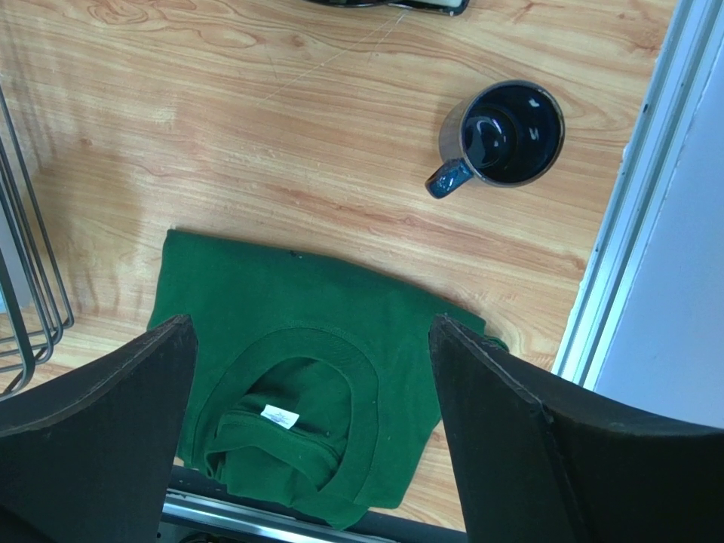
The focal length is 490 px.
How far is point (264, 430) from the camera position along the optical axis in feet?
1.20

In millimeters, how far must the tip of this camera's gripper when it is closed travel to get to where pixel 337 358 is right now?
219

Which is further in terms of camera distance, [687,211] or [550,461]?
[687,211]

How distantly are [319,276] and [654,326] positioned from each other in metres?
0.28

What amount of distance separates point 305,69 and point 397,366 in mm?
236

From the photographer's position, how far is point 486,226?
0.39 metres

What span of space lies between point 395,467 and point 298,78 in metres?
0.32

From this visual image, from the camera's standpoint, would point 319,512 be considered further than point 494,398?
Yes

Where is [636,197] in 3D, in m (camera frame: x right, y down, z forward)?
(0.215, -0.058, 0.405)

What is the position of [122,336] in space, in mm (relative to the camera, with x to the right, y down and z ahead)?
(-204, 56, 395)

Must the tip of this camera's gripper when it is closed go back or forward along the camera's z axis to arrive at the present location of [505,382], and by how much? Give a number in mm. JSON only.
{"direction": "back", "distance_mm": 55}

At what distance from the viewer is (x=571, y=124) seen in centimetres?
38.4

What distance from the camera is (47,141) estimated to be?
362 millimetres

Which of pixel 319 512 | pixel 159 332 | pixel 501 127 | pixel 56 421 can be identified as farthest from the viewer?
pixel 319 512

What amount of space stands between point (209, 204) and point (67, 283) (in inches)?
5.54

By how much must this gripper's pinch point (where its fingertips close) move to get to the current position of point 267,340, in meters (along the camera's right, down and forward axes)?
(-0.058, 0.037, 0.223)

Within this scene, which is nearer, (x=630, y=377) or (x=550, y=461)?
(x=550, y=461)

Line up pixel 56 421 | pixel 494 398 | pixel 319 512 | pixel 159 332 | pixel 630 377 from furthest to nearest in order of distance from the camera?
pixel 630 377 → pixel 319 512 → pixel 159 332 → pixel 494 398 → pixel 56 421

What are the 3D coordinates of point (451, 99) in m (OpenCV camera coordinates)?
(0.066, -0.130, 0.375)

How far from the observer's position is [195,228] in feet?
1.25

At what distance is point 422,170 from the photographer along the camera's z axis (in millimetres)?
383

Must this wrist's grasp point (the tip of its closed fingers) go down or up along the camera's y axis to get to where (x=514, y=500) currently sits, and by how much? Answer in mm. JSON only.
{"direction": "down", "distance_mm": 24}

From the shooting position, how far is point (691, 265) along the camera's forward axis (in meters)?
0.41

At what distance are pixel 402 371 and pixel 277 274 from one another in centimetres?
12.2

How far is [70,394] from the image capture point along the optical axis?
80mm

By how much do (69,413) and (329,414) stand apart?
12.55 inches

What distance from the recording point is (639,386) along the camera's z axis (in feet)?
1.41
